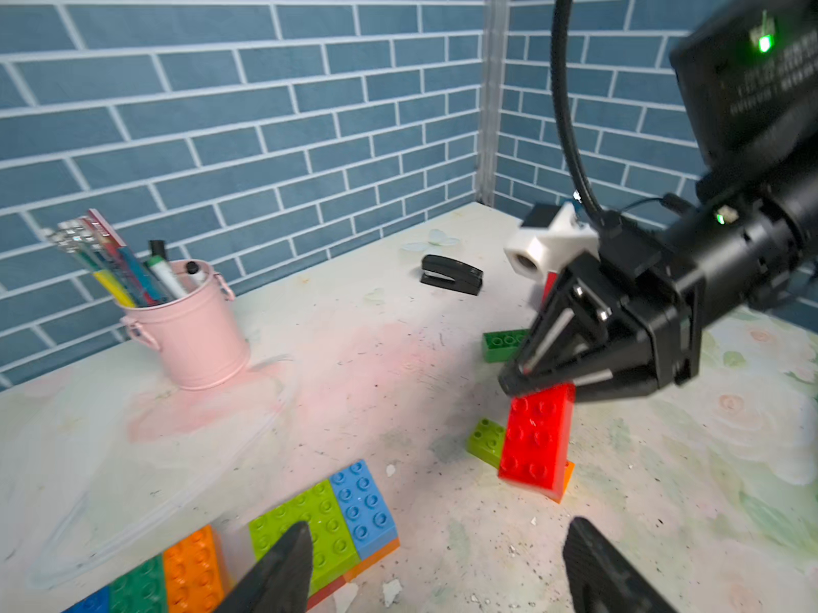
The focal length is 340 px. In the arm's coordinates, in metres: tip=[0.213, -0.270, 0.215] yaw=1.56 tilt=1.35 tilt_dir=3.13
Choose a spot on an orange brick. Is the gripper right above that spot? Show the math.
Orange brick: at (192, 573)
Going straight down, the gripper lands: below the picture
Offset right in the picture ≈ -0.170 m
Offset up in the picture ≈ 0.043 m
Picture right, in the arm's axes = (cos(yaw), sin(yaw)) = (cos(1.56), sin(1.56)) = (0.011, 1.000)
Picture up, in the arm's axes = (-sin(yaw), cos(yaw)) = (-1.000, 0.011)
Move = offset right × picture right + offset up × picture up = -0.170 × (0.011, 1.000) + 0.043 × (-1.000, 0.011) = (-0.045, -0.170) m
Goal = tip + move = (0.213, -0.270) + (-0.045, -0.170) = (0.168, -0.440) m
Distance to move = √((-0.045)² + (-0.170)²) = 0.176 m
Lined up (within 0.02 m)? 0.176 ≥ 0.02, so no
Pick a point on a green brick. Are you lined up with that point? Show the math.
Green brick: at (502, 343)
Going straight down, the gripper lands: below the picture
Offset right in the picture ≈ 0.081 m
Offset up in the picture ≈ 0.275 m
Picture right, in the arm's axes = (cos(yaw), sin(yaw)) = (cos(1.56), sin(1.56)) = (0.011, 1.000)
Picture up, in the arm's axes = (-sin(yaw), cos(yaw)) = (-1.000, 0.011)
Move = offset right × picture right + offset up × picture up = 0.081 × (0.011, 1.000) + 0.275 × (-1.000, 0.011) = (-0.274, 0.084) m
Goal = tip + move = (0.213, -0.270) + (-0.274, 0.084) = (-0.061, -0.186) m
Distance to move = √((-0.274)² + 0.084²) = 0.287 m
Lined up (within 0.02 m)? 0.287 ≥ 0.02, so no
